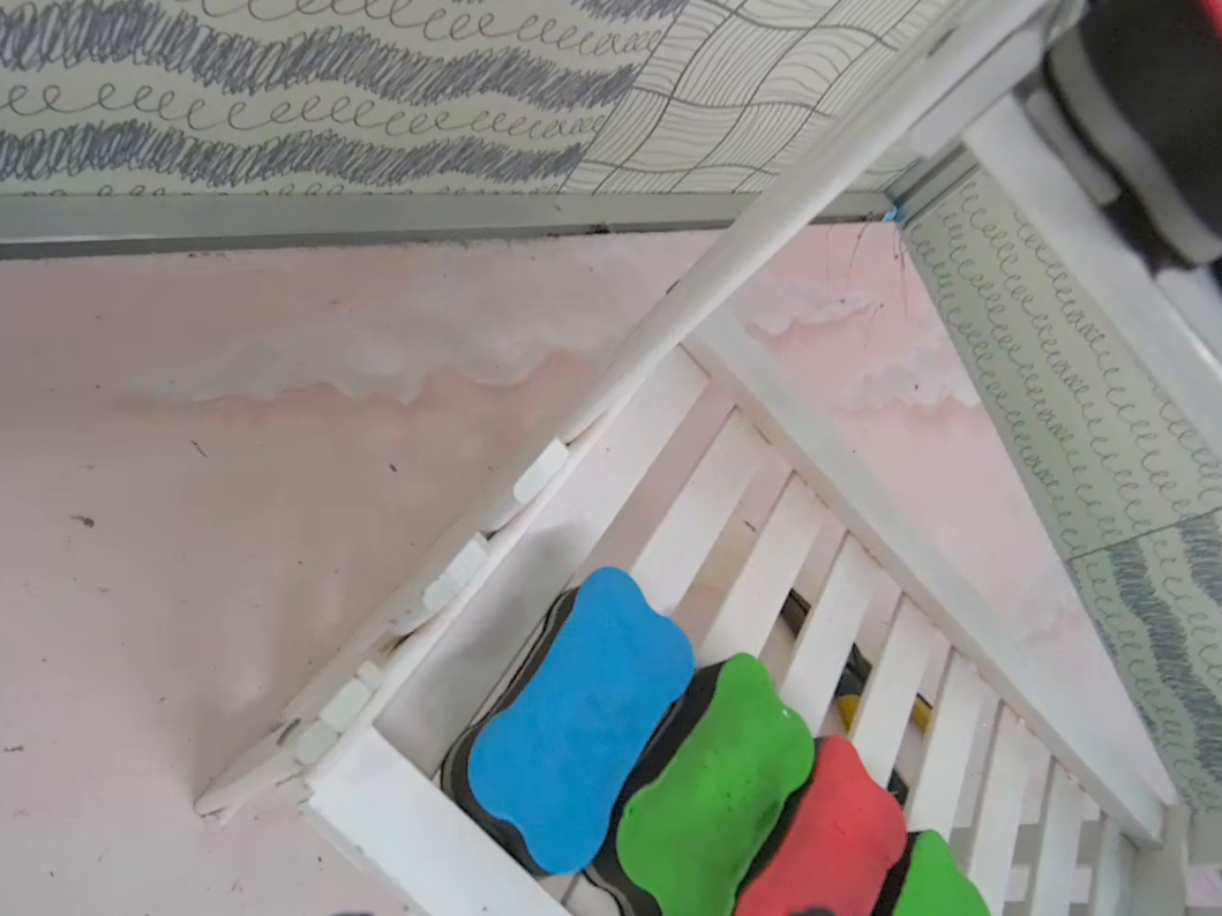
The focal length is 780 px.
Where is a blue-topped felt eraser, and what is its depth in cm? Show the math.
Position in the image: (537, 768)
Edges: (498, 838), (656, 613)
Size in the image = sqrt((656 - 498)^2 + (838 - 613)^2) = 275 px
Physical size: about 6.8 cm
Distance from the camera = focal length * physical size / size in the image = 780 * 6.8 / 275 = 19.3 cm
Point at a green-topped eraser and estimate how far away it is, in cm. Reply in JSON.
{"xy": [728, 753], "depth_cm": 20.9}
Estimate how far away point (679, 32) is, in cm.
40.3
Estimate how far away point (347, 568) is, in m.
0.329
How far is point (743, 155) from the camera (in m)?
0.548
